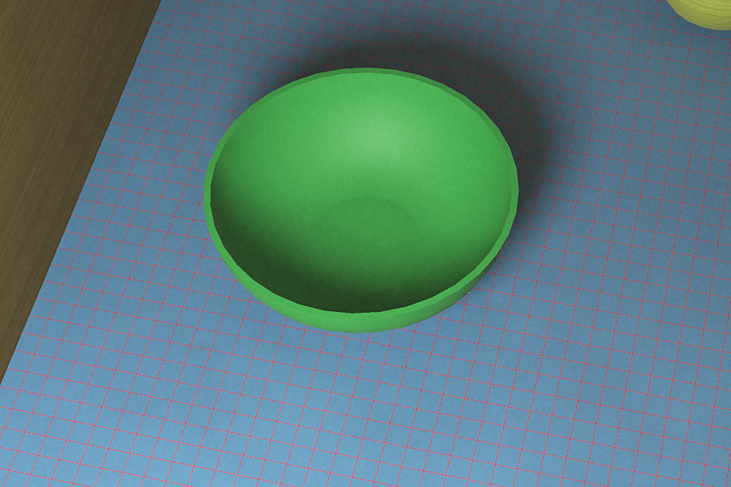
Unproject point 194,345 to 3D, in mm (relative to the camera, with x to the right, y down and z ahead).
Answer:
(-75, 44, 782)

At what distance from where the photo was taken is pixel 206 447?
75.2cm

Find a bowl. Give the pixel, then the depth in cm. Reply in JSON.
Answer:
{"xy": [361, 198], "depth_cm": 82.0}

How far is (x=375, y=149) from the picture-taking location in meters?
0.825

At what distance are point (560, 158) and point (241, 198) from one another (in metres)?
0.151

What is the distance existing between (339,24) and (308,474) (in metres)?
0.251

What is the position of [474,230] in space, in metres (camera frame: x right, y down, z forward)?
(0.049, -0.006, 0.794)

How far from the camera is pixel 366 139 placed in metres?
0.825

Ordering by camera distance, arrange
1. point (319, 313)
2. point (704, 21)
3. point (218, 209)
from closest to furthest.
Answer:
point (319, 313), point (218, 209), point (704, 21)

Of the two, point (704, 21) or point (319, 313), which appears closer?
point (319, 313)

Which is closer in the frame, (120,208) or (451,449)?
(451,449)

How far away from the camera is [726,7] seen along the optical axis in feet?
2.753

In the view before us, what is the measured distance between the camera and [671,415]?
2.469 feet

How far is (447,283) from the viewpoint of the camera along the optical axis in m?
0.782

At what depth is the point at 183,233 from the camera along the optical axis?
32.17 inches

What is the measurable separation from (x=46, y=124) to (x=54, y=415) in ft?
0.412

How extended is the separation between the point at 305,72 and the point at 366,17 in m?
0.046

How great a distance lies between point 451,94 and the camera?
0.798 metres
